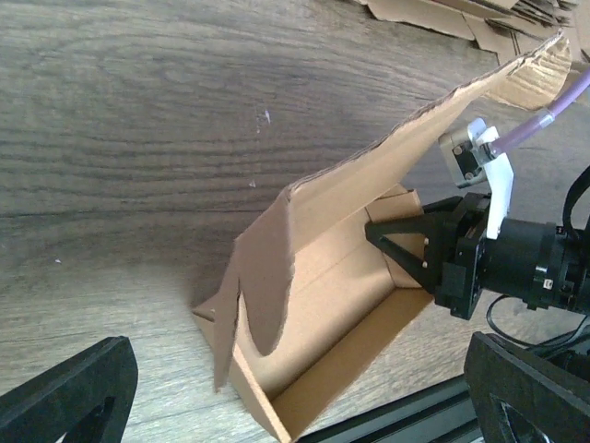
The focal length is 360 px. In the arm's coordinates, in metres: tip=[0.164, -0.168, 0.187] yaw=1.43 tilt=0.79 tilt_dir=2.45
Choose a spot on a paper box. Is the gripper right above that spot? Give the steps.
Paper box: at (310, 299)
Where the gripper would land: (182, 325)
Offset right in the picture ≈ 0.100 m
Offset up in the picture ≈ 0.017 m
Picture right, in the arm's axes = (cos(yaw), sin(yaw)) = (cos(1.43), sin(1.43)) = (0.140, 0.990)
Picture up, in the arm's axes = (-sin(yaw), cos(yaw)) = (-0.990, 0.140)
Move = offset right · picture right + offset up · picture up = 0.100 · (0.140, 0.990) + 0.017 · (-0.990, 0.140) = (-0.003, 0.101) m
Target = tip + move = (0.164, -0.168) + (-0.003, 0.101) = (0.161, -0.067) m
Length of the move = √((-0.003)² + 0.101²) = 0.101 m
Lined up (within 0.02 m)? 0.101 ≥ 0.02, so no
